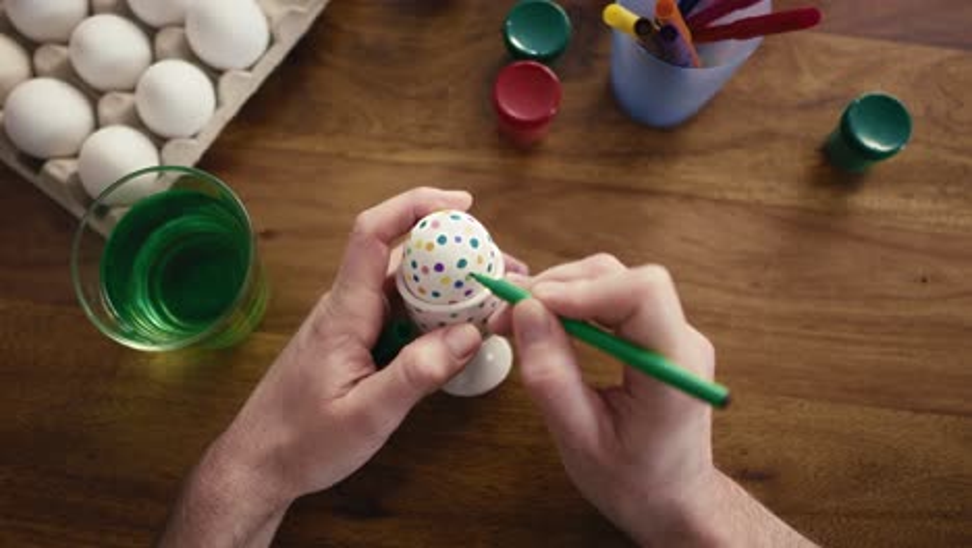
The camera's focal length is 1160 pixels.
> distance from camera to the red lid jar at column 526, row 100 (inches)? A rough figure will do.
26
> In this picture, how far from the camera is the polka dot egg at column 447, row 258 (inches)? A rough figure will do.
21
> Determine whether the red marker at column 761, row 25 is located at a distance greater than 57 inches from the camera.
No
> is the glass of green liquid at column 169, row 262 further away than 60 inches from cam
No
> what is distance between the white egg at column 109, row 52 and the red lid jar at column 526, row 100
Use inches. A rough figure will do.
9
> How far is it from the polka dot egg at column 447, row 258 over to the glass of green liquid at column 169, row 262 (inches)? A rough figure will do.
8
